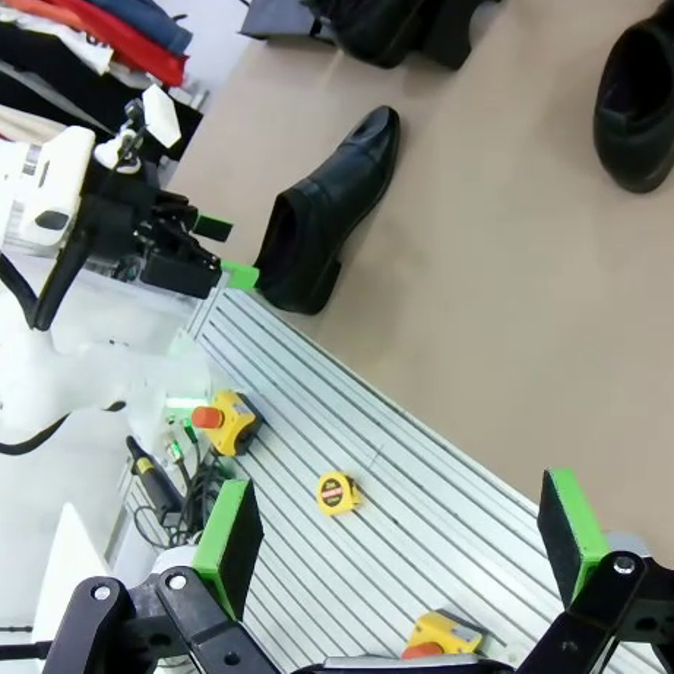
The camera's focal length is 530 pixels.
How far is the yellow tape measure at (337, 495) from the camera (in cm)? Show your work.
True size ≈ 6.1 cm
Edges: (327, 472), (345, 512)
Size in the image = sqrt((345 - 327)^2 + (512 - 472)^2) = 44 px
Distance from the camera = focal length * true size / size in the image = 530 * 6.1 / 44 = 73.5 cm
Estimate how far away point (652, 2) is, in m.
0.463
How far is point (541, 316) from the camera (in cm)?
48.0
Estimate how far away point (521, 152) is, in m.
0.525
